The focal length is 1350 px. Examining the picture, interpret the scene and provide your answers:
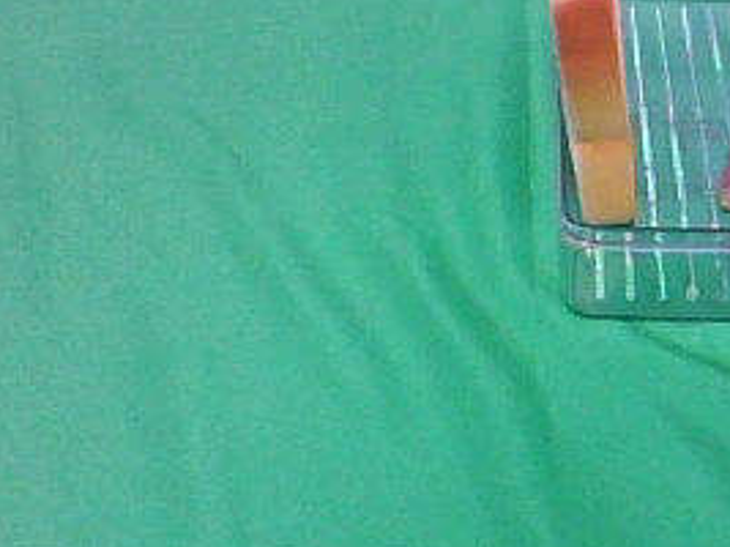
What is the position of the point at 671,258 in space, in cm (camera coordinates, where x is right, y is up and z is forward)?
(10.3, 0.5, 44.8)

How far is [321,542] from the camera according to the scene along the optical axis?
1.329 feet

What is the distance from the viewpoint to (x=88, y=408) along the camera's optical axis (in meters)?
0.441

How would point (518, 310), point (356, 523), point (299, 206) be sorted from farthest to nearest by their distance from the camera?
point (299, 206), point (518, 310), point (356, 523)

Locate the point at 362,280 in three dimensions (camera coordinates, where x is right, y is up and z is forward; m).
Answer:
(-0.001, -0.002, 0.471)

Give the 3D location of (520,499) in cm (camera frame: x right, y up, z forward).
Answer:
(4.8, -6.9, 41.1)

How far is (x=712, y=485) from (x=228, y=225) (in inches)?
7.63

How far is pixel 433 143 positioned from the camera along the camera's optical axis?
1.685 ft

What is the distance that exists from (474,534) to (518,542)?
13 mm

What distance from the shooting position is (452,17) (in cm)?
56.2

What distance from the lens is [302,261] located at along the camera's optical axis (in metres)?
0.478

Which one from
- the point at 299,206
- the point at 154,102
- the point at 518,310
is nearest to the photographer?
the point at 518,310

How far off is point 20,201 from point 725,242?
249 mm

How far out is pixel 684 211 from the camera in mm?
486

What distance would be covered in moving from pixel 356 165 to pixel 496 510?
155mm

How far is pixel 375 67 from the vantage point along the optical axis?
1.782ft

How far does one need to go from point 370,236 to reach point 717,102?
0.501ft

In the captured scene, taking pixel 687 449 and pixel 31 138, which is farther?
pixel 31 138

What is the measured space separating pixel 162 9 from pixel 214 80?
0.163 feet

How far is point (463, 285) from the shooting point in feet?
1.533

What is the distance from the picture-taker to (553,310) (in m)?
0.458

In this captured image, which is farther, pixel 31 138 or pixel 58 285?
pixel 31 138

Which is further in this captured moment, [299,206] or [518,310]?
[299,206]
